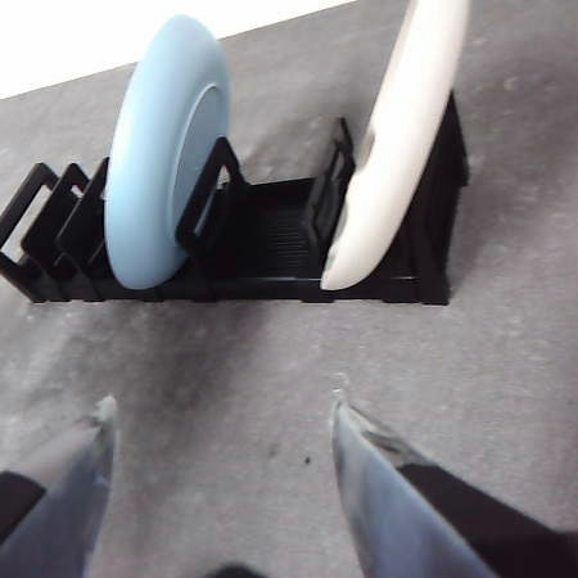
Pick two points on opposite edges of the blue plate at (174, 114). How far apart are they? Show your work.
True size: about 18.0 cm
Edge pixels: (121, 283), (203, 28)
Size in pixels = sqrt((203 - 121)^2 + (283 - 28)^2) = 268 px
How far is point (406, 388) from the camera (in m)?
0.350
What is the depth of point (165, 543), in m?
0.363
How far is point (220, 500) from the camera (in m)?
0.363
